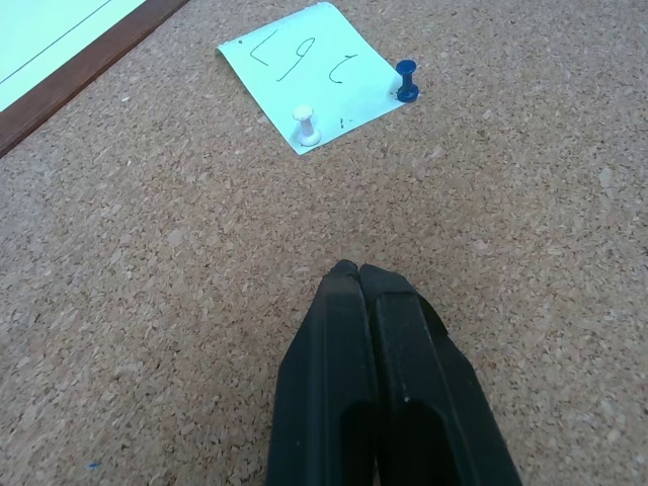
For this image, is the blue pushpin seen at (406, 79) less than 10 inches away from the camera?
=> Yes.
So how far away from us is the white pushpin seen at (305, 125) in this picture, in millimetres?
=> 128 millimetres.
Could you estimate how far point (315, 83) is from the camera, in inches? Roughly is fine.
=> 6 inches.
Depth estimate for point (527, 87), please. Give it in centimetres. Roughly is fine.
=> 14 centimetres.
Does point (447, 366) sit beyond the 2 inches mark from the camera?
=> Yes.
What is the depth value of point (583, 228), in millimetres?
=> 110 millimetres.
